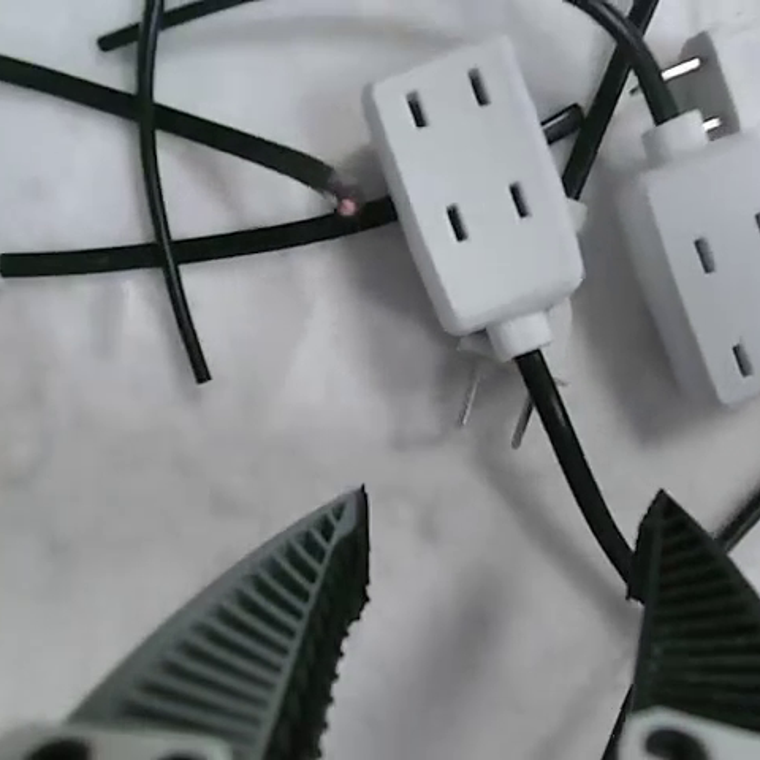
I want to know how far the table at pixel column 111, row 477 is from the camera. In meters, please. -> 0.157 meters
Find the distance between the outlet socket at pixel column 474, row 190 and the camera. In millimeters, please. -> 131 millimeters
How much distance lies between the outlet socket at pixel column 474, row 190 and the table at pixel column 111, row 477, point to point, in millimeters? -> 99 millimeters
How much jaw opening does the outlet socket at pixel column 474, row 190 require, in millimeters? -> 30 millimeters
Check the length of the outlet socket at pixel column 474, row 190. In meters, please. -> 0.050 meters
